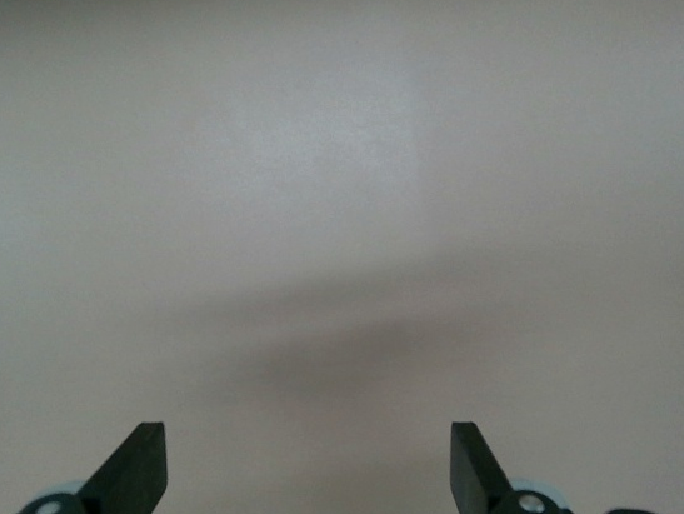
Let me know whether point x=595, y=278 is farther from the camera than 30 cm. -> Yep.
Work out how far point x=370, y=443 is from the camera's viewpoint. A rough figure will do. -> Its depth is about 56 cm.
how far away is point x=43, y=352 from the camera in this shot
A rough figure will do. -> Its depth is about 54 cm.
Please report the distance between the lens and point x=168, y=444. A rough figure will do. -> Approximately 55 cm.
